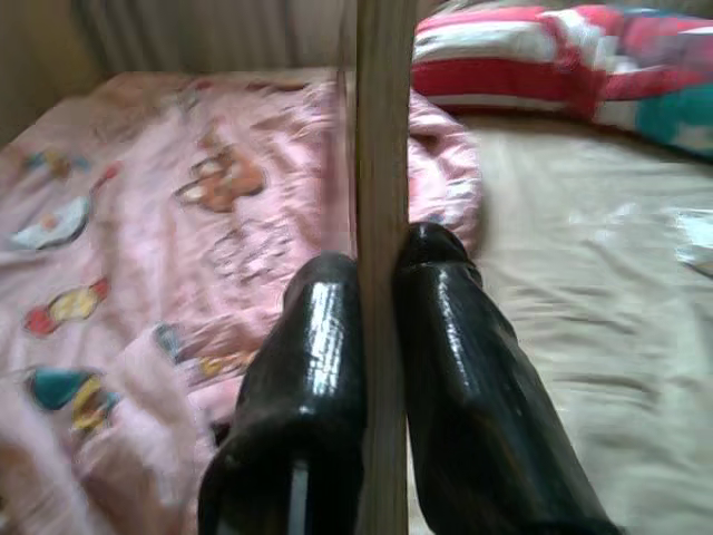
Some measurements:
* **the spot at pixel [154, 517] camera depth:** 12.0 in
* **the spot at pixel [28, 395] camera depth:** 12.4 in
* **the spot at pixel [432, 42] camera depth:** 32.4 in
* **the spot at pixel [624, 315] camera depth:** 18.2 in
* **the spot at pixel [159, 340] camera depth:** 15.4 in
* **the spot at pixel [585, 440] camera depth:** 14.4 in
